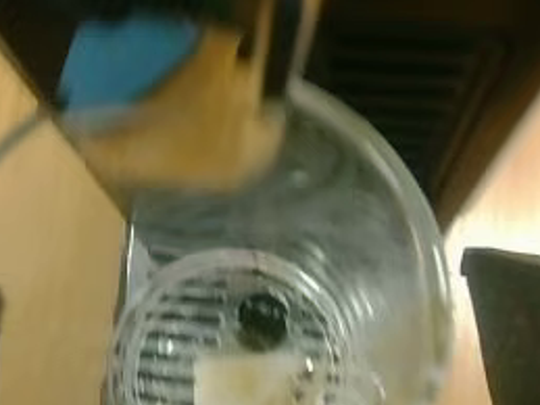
Prompt: distance from camera to the spot at pixel [486, 76]? Use cm. A rough figure will do. Answer in JSON.
Response: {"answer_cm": 10}

Prompt: Work out how far the spot at pixel [432, 107] is from the camera's viewpoint. Use cm. A rough figure will do. Answer in JSON.
Response: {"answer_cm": 10}

Prompt: Distance, the spot at pixel [482, 203] to the spot at pixel [432, 107]? Use cm. A rough figure will do. Answer in JSON.
Response: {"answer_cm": 11}

Prompt: How far away does the spot at pixel [461, 339] sit from the point where this was shot? Use cm. A rough figure will do. Answer in JSON.
Response: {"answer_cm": 19}

Prompt: Compute the depth of the spot at pixel [482, 203] in camera coordinates. Use cm. A rough figure will do. Answer in JSON.
Response: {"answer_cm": 20}

Prompt: Guess how far the spot at pixel [486, 105] is from the lens. Use cm. A rough figure will do. Answer in JSON.
Response: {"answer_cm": 10}

Prompt: Camera-to-spot at pixel [526, 268] range? Use cm. A rough figure will do. Answer in JSON.
Response: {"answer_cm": 10}

Prompt: Is it more than 33 cm from the camera to the spot at pixel [513, 201]? Answer in JSON.
Response: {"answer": false}

